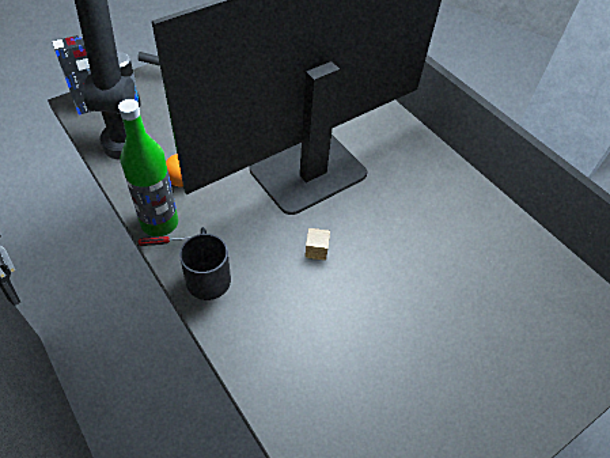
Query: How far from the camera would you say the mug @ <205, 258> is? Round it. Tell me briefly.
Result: It's roughly 40 inches from the lens.
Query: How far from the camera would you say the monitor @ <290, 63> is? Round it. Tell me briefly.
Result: It's roughly 36 inches from the lens.
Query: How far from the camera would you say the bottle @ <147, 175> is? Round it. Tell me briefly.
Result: It's roughly 37 inches from the lens.
